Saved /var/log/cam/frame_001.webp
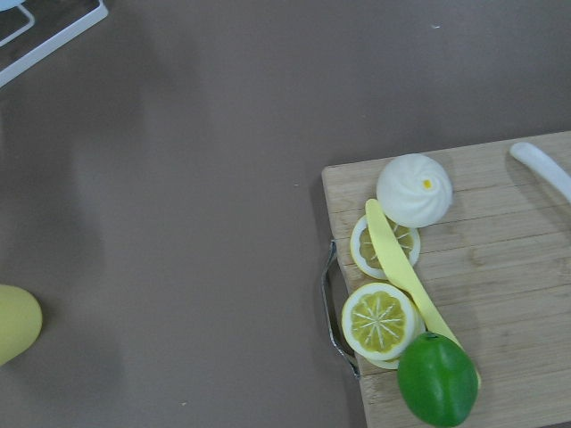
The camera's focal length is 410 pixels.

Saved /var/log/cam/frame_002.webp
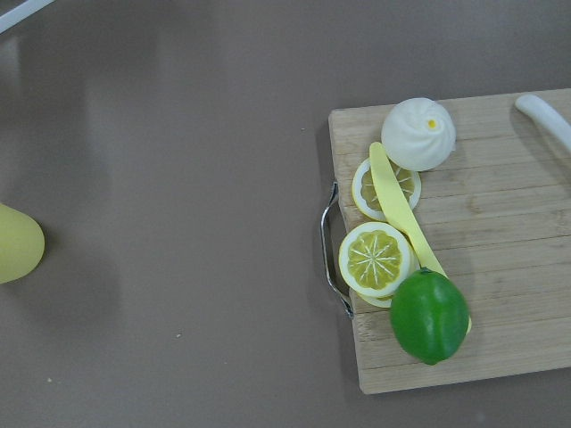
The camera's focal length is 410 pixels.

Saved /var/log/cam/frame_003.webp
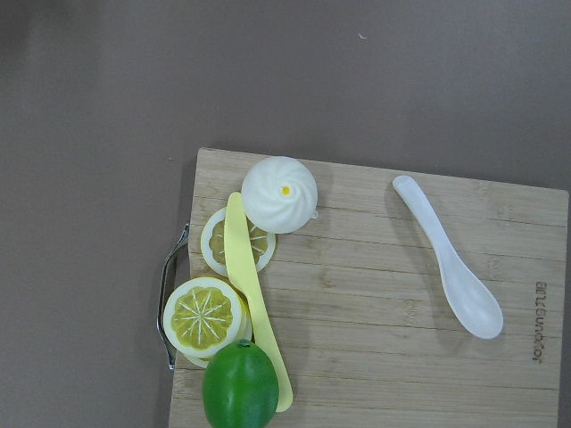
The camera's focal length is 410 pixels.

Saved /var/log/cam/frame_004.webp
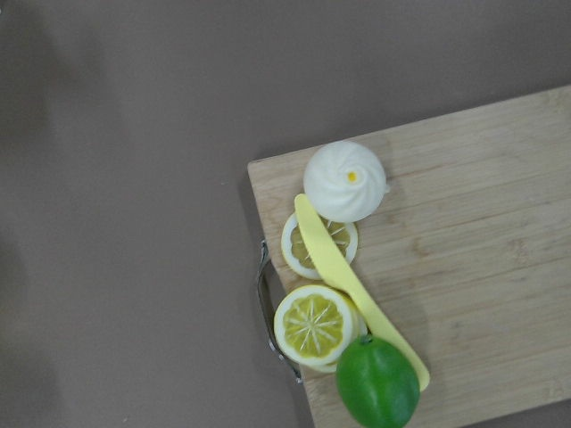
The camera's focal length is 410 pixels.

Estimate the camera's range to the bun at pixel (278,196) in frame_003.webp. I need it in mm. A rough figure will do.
302mm
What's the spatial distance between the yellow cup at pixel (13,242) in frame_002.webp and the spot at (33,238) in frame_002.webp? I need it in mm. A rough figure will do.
22mm
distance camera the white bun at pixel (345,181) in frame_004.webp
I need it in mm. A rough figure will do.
283mm
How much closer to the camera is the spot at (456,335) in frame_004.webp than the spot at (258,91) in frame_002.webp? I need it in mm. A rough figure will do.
55mm
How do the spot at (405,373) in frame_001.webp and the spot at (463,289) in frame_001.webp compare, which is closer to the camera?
The spot at (405,373) in frame_001.webp
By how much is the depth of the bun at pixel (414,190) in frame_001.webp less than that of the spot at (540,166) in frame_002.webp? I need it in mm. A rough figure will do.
58mm
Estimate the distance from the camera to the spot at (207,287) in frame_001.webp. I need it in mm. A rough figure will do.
363mm
